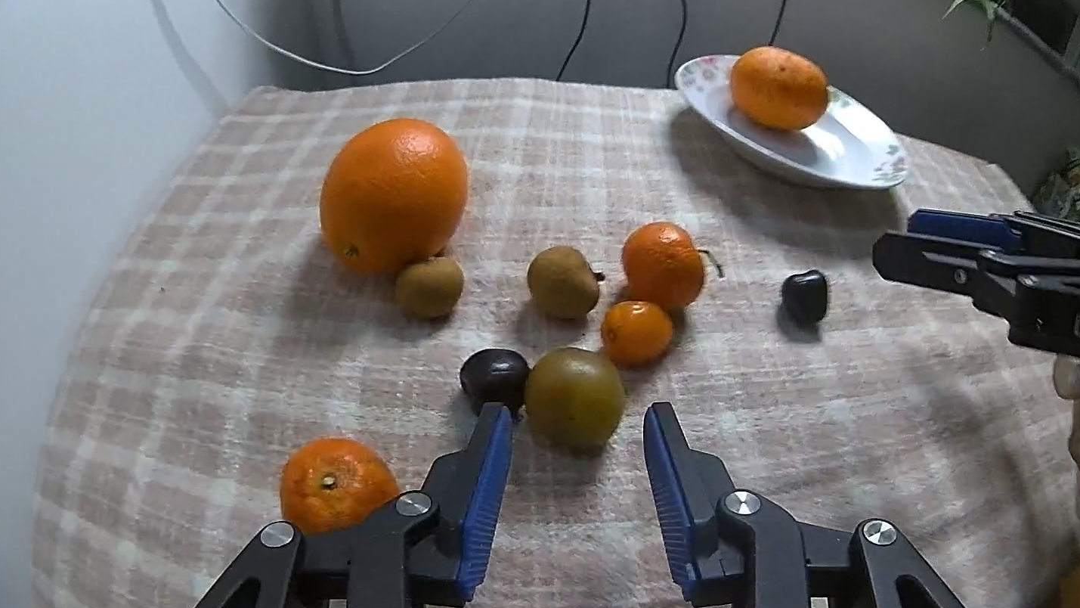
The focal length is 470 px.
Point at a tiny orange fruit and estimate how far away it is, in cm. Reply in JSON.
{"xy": [637, 331], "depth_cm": 16.6}
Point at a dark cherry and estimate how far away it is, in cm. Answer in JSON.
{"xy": [495, 380], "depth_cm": 14.8}
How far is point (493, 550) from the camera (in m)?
0.127
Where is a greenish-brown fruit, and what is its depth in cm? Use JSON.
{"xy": [574, 407], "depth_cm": 13.7}
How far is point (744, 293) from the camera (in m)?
0.209
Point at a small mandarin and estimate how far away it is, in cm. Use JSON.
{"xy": [336, 484], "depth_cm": 10.7}
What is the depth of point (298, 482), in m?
0.104
